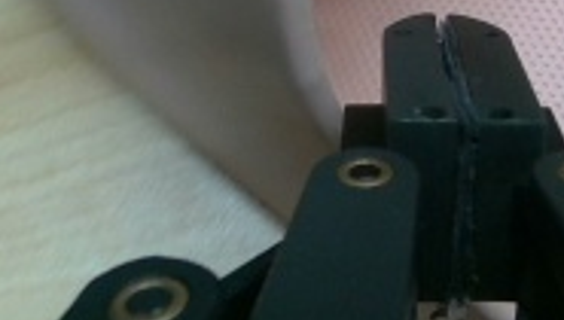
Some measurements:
Report the depth value at the spot at pixel (129, 230). Give it in m.

About 0.141 m.

in the picture how much farther away the spot at pixel (227, 56) is than the spot at pixel (553, 224)
Give it in m.

By about 0.047 m.

Could you estimate how far the spot at pixel (211, 172) is from the camera, in m?

Close to 0.143 m.

